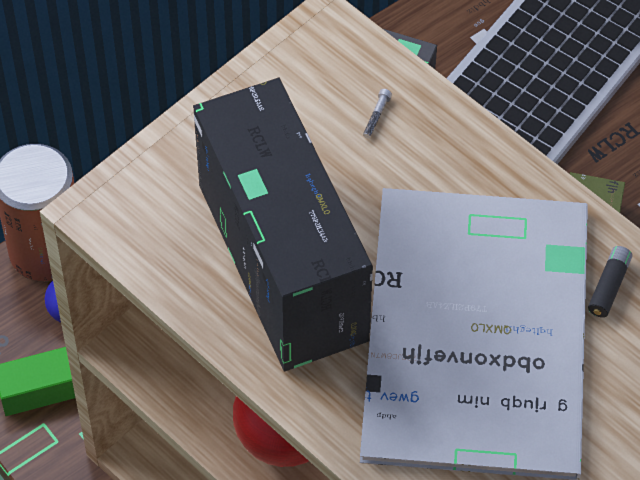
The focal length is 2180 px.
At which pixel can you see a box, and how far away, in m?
(283, 224), 1.362 m

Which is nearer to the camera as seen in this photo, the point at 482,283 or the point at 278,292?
the point at 278,292

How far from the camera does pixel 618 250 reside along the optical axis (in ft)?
4.760

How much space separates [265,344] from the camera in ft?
4.683

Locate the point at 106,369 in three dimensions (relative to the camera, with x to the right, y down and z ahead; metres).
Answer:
(-0.159, 0.096, 1.620)

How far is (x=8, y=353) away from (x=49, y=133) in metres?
0.658

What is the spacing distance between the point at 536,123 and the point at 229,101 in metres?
0.599

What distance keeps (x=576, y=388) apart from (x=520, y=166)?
0.594ft

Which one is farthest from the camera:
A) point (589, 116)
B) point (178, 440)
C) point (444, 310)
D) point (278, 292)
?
point (589, 116)

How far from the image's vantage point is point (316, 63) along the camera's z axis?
5.083ft

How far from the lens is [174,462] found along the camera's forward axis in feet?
5.830

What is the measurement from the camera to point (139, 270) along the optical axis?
57.36 inches

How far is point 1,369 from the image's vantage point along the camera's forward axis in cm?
180.1

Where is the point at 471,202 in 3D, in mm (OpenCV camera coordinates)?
(103, -25, 1475)

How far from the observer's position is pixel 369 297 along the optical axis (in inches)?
54.29

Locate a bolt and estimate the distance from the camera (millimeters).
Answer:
[377, 112], 1518 millimeters

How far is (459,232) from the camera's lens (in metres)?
1.462

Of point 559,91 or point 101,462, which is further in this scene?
point 559,91

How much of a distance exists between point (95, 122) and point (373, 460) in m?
1.199
